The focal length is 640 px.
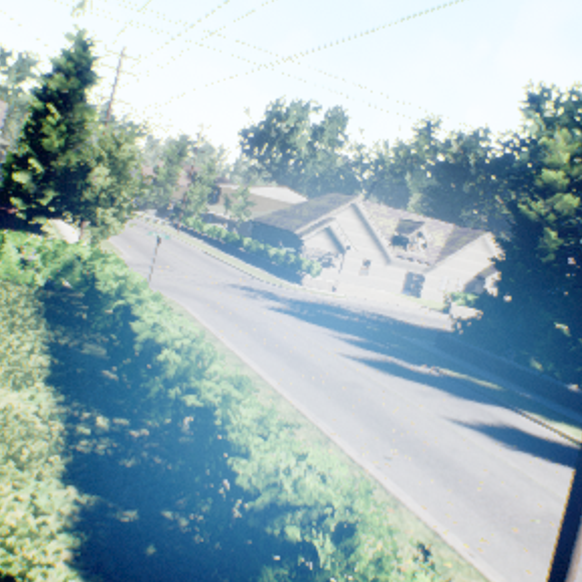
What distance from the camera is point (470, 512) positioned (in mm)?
11834

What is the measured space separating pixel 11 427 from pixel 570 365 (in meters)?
20.0

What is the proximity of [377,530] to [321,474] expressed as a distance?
0.93m

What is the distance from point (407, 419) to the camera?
1701cm

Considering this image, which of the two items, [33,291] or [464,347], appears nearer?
[33,291]

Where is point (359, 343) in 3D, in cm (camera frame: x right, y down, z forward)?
(296, 213, 2728)

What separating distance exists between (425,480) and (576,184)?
1953cm

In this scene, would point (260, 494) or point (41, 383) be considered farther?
point (41, 383)

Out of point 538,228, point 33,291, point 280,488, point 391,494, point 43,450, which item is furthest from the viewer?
point 538,228

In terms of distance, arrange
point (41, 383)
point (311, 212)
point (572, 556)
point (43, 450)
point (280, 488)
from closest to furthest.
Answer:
1. point (572, 556)
2. point (280, 488)
3. point (43, 450)
4. point (41, 383)
5. point (311, 212)

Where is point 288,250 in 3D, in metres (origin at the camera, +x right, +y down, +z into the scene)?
(-0.02, -2.73, 41.89)

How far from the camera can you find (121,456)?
10.9 metres

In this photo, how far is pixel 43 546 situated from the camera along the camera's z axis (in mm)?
7782

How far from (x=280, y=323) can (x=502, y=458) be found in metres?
13.5

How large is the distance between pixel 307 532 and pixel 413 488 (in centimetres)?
636

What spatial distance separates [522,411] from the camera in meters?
20.8

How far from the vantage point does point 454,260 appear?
61928 millimetres

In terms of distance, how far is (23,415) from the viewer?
11.6 meters

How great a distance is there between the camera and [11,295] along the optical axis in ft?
68.2

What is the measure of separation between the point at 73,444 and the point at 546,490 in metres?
9.72

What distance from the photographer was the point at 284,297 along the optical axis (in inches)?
1453

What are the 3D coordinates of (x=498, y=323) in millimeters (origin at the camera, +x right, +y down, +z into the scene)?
(8893, 1305, 27254)

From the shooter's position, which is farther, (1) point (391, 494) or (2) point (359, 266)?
(2) point (359, 266)
